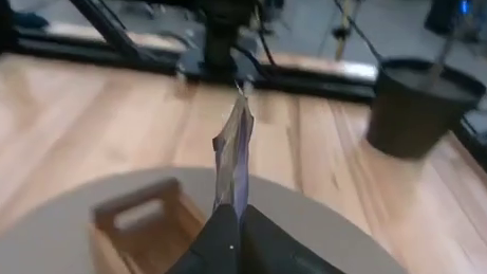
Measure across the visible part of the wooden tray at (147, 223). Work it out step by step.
Real span: about 8.4 cm
Opposite edges: (93, 257), (204, 215)
Span in pixels = sqrt((204 - 93)^2 + (257 - 215)^2) = 119 px
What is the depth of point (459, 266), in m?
0.306
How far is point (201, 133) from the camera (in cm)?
43.7
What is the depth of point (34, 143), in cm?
39.2
